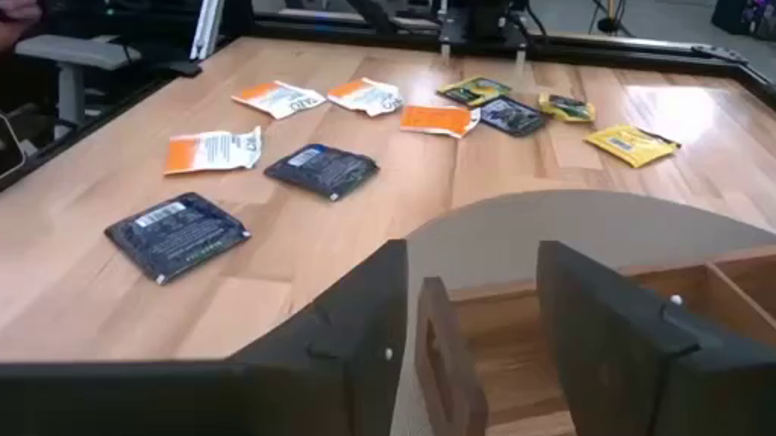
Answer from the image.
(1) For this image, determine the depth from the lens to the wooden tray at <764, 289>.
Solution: 0.285 meters
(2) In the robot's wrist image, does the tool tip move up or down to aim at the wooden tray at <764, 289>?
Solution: down
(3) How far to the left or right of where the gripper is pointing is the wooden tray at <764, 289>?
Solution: right: 0.184 meters
